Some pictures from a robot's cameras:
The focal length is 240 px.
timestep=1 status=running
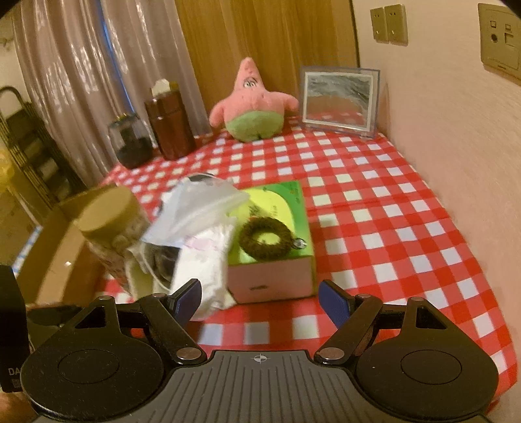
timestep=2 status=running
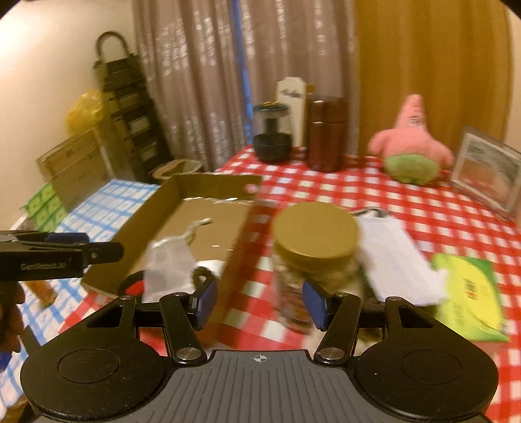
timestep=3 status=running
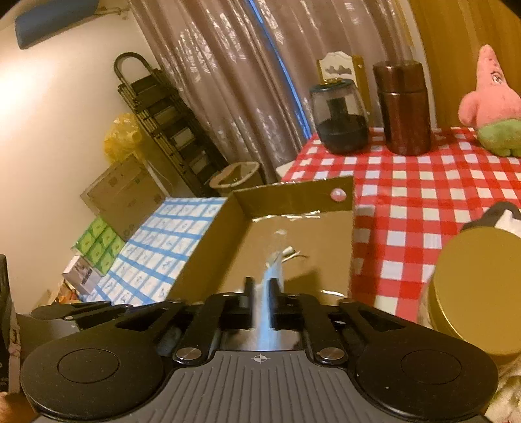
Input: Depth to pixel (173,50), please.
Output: I'd say 1562 millimeters.
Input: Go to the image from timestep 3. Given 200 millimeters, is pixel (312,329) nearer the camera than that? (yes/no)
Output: Yes.
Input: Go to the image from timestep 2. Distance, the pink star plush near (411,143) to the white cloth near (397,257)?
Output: It's about 381 millimeters.
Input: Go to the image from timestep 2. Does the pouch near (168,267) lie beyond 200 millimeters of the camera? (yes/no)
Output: Yes.
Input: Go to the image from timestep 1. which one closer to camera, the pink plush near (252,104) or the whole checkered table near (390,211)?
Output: The whole checkered table, I think.
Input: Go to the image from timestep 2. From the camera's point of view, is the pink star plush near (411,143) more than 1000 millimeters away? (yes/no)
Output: No.
